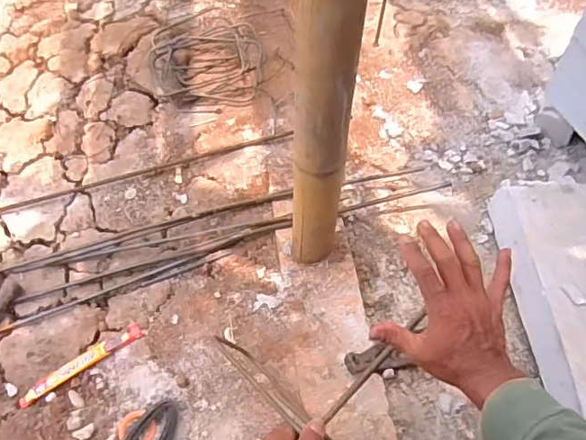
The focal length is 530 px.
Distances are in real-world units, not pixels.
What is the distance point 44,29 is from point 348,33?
102.8 cm

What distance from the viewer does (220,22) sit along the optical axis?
48.48 inches

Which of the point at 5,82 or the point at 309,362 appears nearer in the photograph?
the point at 309,362

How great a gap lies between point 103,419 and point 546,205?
80.9cm

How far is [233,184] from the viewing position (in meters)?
0.97

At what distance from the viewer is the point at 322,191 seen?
699 mm

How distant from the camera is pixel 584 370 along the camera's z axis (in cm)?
72.4

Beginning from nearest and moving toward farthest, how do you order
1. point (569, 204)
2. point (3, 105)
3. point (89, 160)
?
point (569, 204), point (89, 160), point (3, 105)

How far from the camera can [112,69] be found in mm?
1147

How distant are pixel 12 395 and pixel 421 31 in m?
1.17

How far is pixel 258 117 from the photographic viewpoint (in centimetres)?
106.5

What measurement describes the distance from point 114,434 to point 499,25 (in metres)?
1.28

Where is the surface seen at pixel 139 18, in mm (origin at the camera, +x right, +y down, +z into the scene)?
(-361, -474, 1233)

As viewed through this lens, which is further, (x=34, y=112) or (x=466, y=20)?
(x=466, y=20)

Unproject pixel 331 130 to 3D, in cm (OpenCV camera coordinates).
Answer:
(4.3, -10.1, 60.5)

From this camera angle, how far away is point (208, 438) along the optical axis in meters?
0.74

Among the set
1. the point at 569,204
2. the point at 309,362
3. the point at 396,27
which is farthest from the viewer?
the point at 396,27

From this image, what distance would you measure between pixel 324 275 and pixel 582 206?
1.533ft

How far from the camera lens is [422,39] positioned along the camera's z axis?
4.272 ft

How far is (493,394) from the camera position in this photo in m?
0.48

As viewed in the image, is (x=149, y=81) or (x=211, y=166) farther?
(x=149, y=81)

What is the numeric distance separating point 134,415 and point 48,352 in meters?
0.20

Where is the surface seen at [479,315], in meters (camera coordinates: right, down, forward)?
(0.176, 0.091, 0.507)
